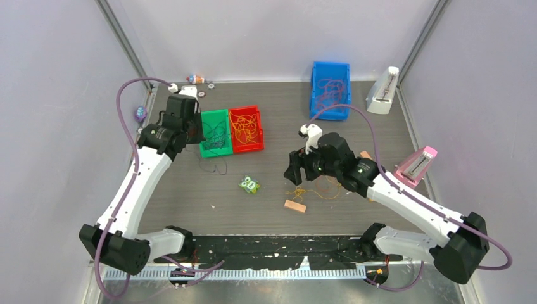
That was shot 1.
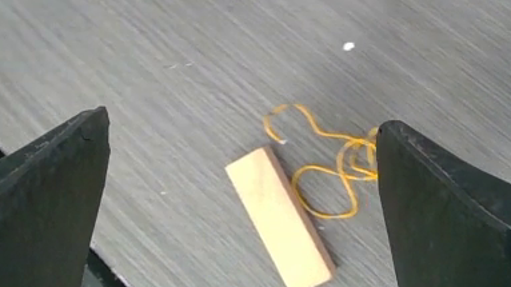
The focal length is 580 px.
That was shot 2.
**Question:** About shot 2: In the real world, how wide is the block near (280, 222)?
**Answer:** It's about 2.7cm across.

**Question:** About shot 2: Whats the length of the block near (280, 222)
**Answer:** It measures roughly 7.5cm.

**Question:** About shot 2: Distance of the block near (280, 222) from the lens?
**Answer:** Close to 29.8cm.

